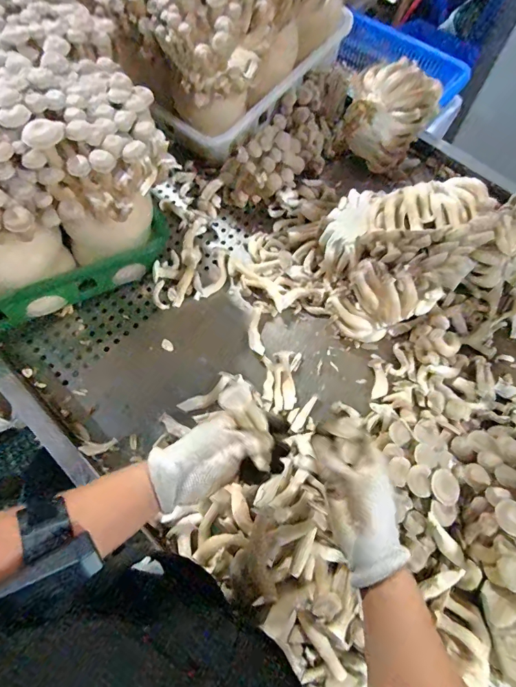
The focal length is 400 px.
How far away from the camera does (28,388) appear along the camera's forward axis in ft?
2.03

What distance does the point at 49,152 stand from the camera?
0.44 m

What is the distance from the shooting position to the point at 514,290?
68.2 centimetres

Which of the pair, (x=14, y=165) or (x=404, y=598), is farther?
(x=14, y=165)

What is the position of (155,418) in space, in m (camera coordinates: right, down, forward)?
(-0.154, 0.113, 0.598)

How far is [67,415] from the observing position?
599 millimetres

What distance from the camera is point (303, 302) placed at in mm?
673

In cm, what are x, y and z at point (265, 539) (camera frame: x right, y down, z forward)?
(0.9, 23.2, 46.7)

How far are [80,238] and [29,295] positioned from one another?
0.11m

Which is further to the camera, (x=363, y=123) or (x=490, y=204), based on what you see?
(x=363, y=123)

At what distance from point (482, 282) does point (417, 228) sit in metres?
0.23

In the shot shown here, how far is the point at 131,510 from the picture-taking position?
366 millimetres

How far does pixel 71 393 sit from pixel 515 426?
66.8cm

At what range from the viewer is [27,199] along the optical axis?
17.40 inches

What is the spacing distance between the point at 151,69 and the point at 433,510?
806 millimetres

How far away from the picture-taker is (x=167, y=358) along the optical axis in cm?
64.3

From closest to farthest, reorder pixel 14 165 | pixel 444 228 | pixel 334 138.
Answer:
pixel 14 165 < pixel 444 228 < pixel 334 138

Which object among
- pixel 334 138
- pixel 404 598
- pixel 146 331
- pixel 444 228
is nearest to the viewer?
pixel 404 598

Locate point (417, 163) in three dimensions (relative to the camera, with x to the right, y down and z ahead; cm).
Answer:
(32.5, -36.6, 80.5)

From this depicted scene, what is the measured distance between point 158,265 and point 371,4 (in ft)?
7.13

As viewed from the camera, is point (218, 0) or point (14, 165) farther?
point (218, 0)

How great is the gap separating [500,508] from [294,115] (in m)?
0.75

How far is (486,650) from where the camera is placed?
439 millimetres
